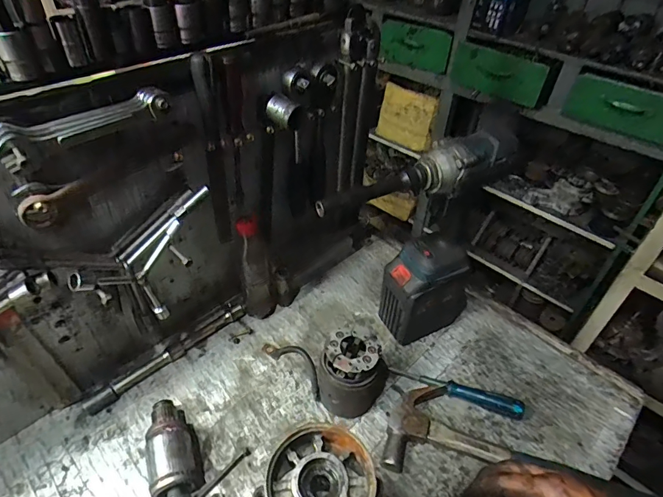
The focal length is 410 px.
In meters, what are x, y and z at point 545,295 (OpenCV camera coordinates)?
(0.774, 0.171, 1.492)

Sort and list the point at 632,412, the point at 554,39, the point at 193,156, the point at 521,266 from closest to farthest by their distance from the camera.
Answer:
the point at 193,156
the point at 632,412
the point at 554,39
the point at 521,266

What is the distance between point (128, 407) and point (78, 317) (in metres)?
0.151

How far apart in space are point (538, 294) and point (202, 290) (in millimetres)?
1286

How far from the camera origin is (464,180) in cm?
153.1

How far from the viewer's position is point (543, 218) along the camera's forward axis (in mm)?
1367

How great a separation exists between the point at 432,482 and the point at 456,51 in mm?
1303

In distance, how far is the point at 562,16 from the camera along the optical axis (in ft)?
3.380

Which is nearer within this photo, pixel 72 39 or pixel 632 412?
pixel 72 39

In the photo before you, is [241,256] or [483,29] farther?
[483,29]

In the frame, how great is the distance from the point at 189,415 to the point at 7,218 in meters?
0.335

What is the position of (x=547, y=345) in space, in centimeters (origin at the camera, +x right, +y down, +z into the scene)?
(35.8, 16.0, 68.4)

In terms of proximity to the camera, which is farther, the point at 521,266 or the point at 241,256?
the point at 521,266

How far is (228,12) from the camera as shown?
0.455m

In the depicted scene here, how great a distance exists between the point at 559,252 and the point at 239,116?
1.262 metres

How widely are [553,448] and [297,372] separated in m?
0.367

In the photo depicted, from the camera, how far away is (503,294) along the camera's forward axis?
5.312ft

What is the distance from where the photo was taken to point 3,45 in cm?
33.2

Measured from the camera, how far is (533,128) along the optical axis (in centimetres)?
133.4

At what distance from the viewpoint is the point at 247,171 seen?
1.922 feet

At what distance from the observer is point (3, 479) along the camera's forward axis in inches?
20.10

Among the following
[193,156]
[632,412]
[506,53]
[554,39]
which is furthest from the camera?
[506,53]

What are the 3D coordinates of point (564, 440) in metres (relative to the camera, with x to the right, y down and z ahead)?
(0.319, 0.263, 0.566)
